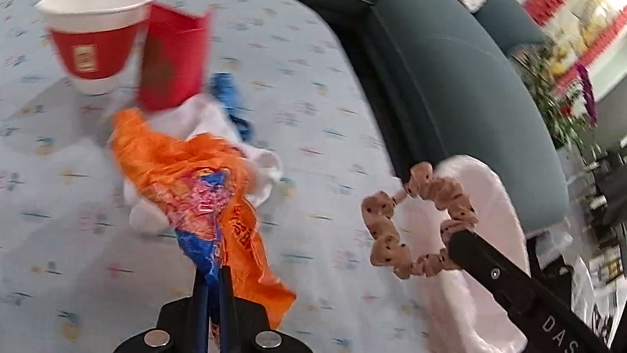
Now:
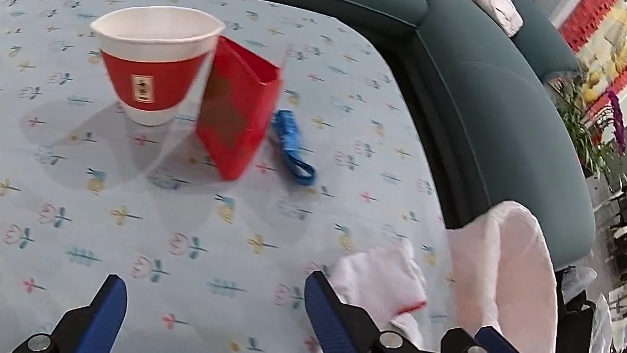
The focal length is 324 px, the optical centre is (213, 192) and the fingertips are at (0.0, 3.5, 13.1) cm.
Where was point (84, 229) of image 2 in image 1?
[36, 190]
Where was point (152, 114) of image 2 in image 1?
[96, 82]
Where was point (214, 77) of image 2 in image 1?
[150, 43]
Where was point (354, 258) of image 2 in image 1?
[296, 208]
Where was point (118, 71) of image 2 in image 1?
[62, 44]
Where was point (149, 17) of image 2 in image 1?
out of view
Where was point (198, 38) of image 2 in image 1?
[133, 6]
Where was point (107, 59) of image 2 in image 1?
[55, 37]
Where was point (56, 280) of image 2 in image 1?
[11, 239]
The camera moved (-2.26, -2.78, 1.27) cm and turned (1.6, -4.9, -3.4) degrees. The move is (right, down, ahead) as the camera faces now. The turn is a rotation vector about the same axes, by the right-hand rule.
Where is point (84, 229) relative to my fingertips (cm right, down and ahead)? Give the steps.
Match in image 1: (36, 190)
Lens distortion: too large to triangulate
Depth ≈ 20.8 cm
Right of the camera ≈ -8.8 cm
Down from the camera ≈ 2.5 cm
From the fingertips = (right, down, depth) - fingertips = (-8.8, 2.5, 20.8) - (0.0, 3.5, 13.1) = (-8.8, -1.0, 7.7) cm
If I closed now, would that point be between the fingertips? no
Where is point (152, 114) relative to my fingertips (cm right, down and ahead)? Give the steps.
Match in image 1: (96, 82)
Lens distortion: too large to triangulate
Depth ≈ 24.1 cm
Right of the camera ≈ -4.7 cm
Down from the camera ≈ -6.0 cm
From the fingertips = (right, down, depth) - fingertips = (-4.7, -6.0, 24.1) - (0.0, 3.5, 13.1) = (-4.7, -9.5, 11.0) cm
If I closed now, would that point be between the fingertips? no
